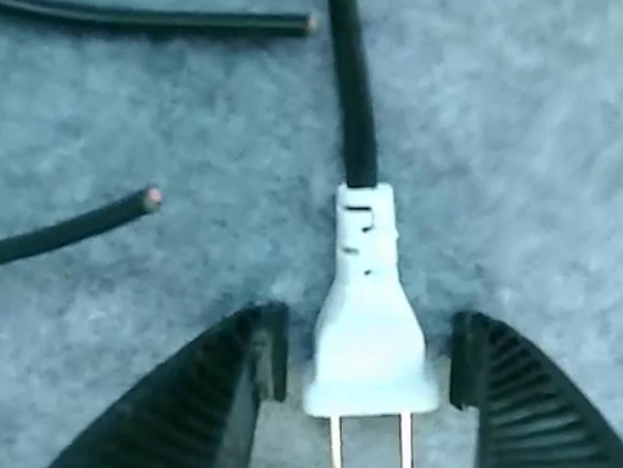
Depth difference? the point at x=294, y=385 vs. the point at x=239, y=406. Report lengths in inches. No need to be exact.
1 inch.
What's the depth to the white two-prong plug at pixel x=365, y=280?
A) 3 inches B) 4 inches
B
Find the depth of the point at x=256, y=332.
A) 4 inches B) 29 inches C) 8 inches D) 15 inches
A
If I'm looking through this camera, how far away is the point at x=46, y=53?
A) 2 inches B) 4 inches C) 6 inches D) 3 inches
B
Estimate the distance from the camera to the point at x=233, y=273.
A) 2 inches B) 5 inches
B
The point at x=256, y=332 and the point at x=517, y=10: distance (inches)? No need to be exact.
3 inches.
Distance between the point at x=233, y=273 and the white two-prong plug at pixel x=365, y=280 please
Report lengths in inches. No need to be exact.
1 inch.
